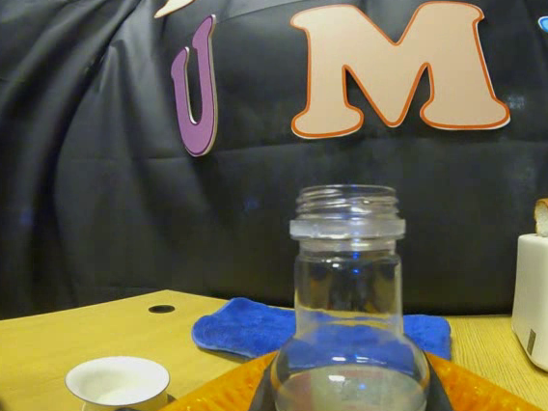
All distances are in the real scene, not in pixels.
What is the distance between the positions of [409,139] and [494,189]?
0.585ft

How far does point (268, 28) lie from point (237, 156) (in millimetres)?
358

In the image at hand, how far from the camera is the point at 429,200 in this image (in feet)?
1.536

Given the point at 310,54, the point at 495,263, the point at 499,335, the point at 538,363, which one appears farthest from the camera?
the point at 310,54

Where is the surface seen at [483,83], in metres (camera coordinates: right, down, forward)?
(0.348, -0.258, 0.410)

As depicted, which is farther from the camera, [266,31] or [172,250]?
[172,250]

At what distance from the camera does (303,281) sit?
0.106 metres

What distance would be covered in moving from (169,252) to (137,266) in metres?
0.144

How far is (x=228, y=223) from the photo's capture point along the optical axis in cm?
69.2

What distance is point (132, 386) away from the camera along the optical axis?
0.663 ft

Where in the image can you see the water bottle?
(350, 390)

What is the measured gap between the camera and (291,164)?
0.591 meters

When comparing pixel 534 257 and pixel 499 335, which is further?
pixel 499 335

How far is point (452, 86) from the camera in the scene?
0.438 m

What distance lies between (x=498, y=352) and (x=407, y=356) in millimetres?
357

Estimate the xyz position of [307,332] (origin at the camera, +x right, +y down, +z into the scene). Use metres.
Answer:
(0.010, 0.053, 0.105)

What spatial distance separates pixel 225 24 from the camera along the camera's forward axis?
0.697 metres

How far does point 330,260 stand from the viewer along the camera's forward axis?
9.9 centimetres
